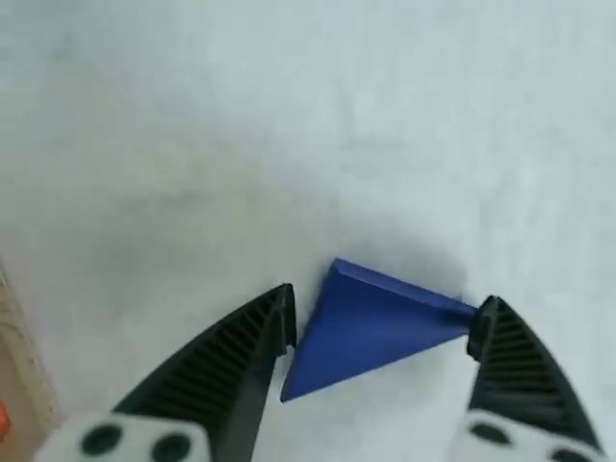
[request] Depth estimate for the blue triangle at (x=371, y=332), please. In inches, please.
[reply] around 5 inches
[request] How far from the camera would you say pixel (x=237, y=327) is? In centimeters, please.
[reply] around 11 centimeters
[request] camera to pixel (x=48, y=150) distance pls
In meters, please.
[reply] around 0.13 meters
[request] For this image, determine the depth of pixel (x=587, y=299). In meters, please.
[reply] around 0.13 meters
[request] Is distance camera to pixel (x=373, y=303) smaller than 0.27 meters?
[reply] yes
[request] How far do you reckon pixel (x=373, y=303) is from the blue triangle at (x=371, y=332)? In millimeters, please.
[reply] around 10 millimeters
